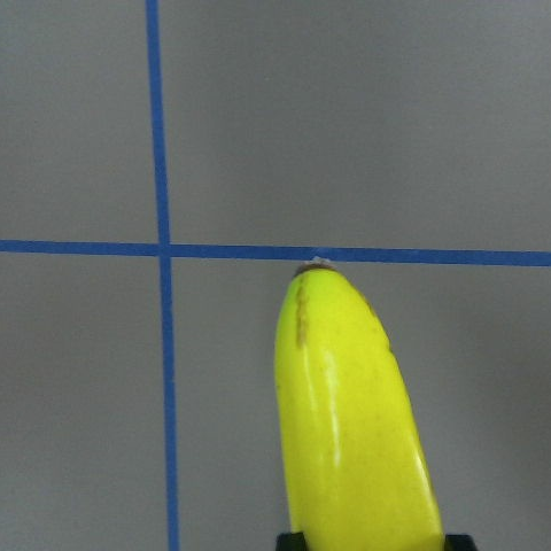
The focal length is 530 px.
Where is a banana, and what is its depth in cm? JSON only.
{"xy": [357, 481], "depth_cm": 14.2}
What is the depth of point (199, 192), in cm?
40.4
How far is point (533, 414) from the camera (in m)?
0.371
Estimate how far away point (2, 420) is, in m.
0.464
